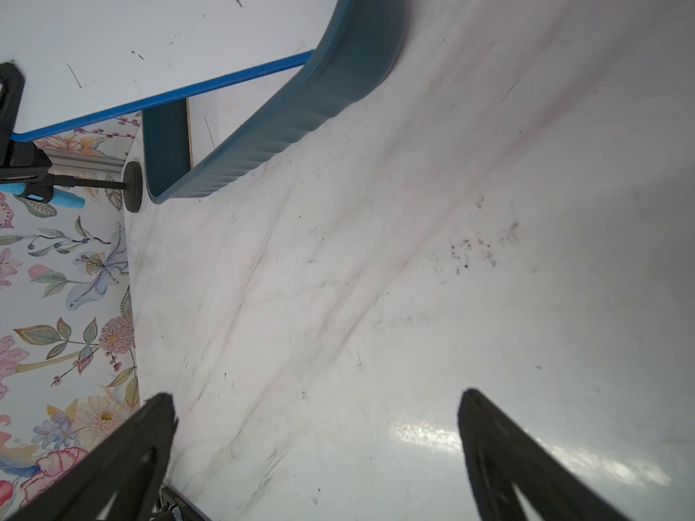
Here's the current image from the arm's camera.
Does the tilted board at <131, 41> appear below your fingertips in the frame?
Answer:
No.
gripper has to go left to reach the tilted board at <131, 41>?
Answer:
yes
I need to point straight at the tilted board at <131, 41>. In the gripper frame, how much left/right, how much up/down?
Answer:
The gripper should go 126 millimeters to the left and 119 millimeters up.
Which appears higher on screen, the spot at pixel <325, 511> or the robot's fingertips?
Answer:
The robot's fingertips are higher in the picture.
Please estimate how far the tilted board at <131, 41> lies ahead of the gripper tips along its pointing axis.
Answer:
Roughly 174 millimeters ahead of the tips.
